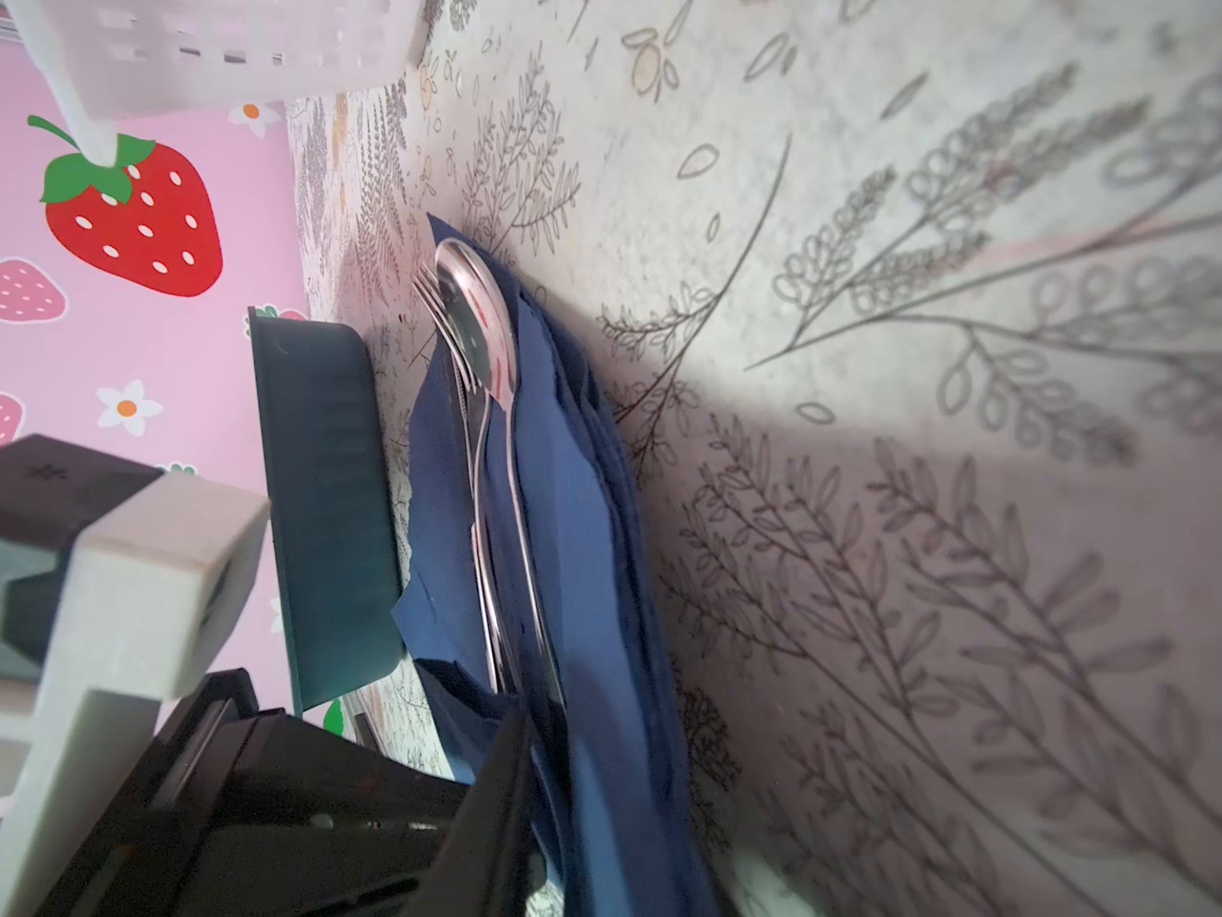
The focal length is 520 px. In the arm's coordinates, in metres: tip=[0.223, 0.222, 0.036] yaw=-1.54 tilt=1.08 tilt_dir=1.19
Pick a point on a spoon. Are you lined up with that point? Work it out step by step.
Spoon: pixel (474, 300)
Spot straight below the gripper: (582, 734)
Offset right in the image ≈ -0.065 m
Offset up in the image ≈ 0.084 m
Image right, in the arm's axes = (cos(yaw), sin(yaw)) = (cos(-1.54), sin(-1.54)) = (0.031, -1.000)
Image up, in the arm's axes = (-sin(yaw), cos(yaw)) = (1.000, 0.031)
Move = offset right * image right + offset up * image up = -0.065 * (0.031, -1.000) + 0.084 * (1.000, 0.031) = (0.082, 0.068) m
Target = tip + move = (0.223, 0.222) + (0.082, 0.068) = (0.305, 0.290) m
Length of the move = sqrt(0.082^2 + 0.068^2) = 0.107 m
Lined up (within 0.02 m)? 0.107 >= 0.02, so no
